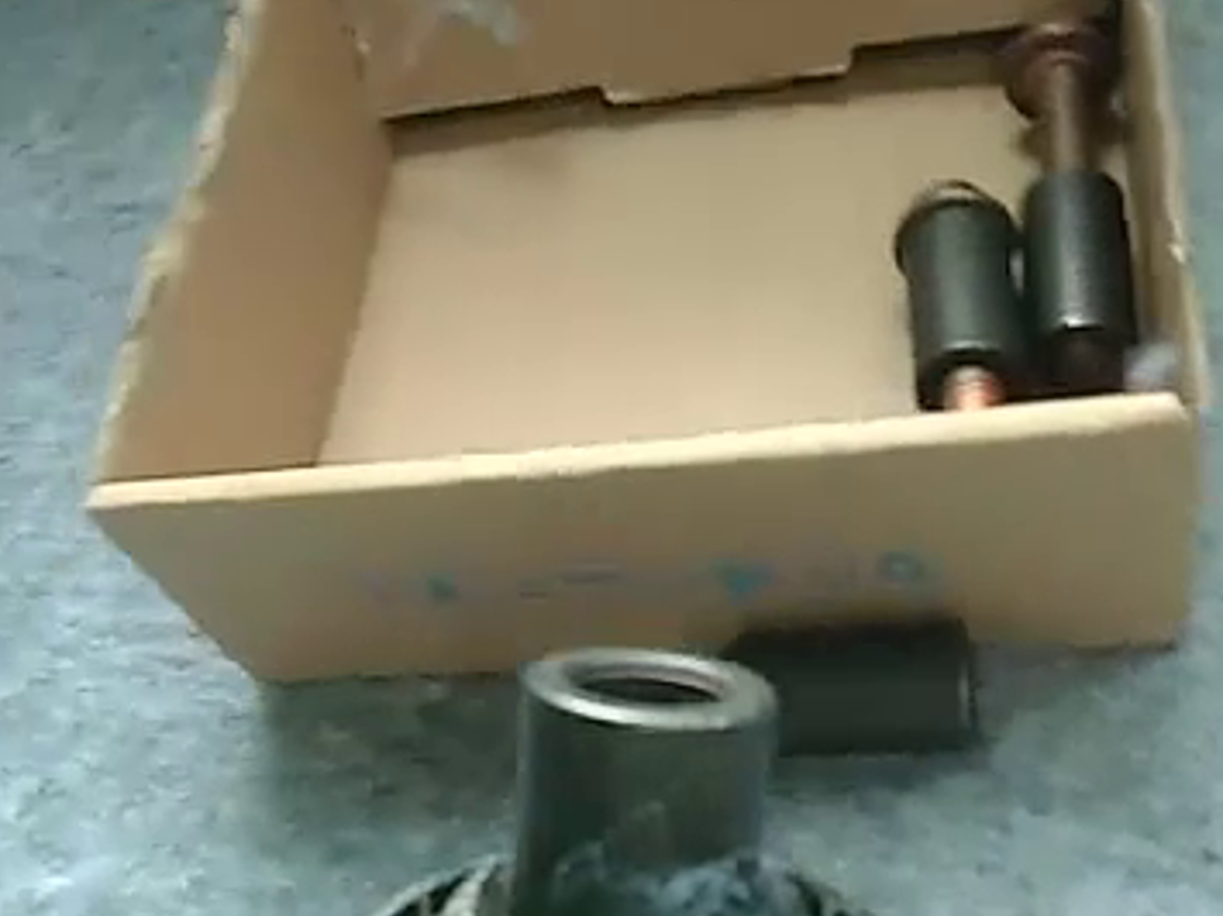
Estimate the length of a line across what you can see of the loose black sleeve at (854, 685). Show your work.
Physical span ≈ 1.8 cm
Edge pixels: (849, 625), (860, 752)
Span in pixels = √((860 - 849)² + (752 - 625)²) = 127 px
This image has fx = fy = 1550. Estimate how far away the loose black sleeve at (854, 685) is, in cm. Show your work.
Distance from the camera = focal length · physical span / span in pixels = 1550 · 1.8 / 127 = 22.0 cm
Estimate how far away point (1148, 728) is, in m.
0.218
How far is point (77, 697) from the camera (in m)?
0.270
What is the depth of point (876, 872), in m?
0.216
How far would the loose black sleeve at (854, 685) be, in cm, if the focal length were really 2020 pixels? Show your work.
Distance from the camera = focal length · physical span / span in pixels = 2020 · 1.8 / 127 = 28.6 cm
